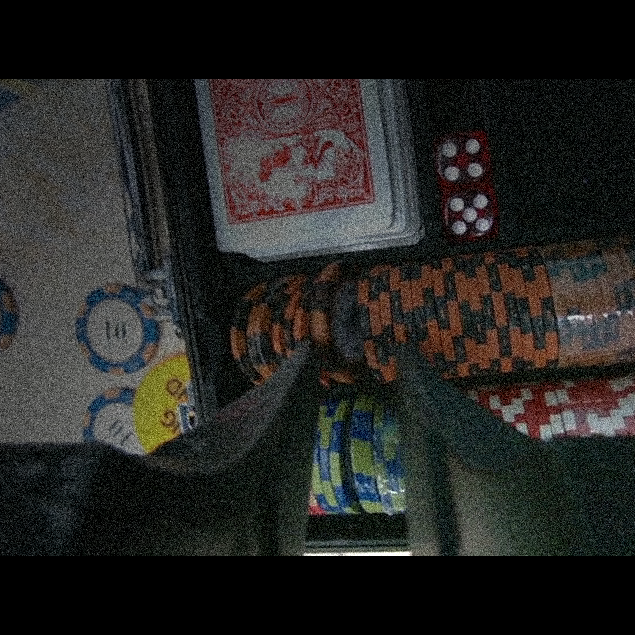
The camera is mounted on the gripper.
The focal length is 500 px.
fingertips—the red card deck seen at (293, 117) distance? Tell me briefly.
The red card deck seen at (293, 117) lies roughly 8.2cm from the fingertips.
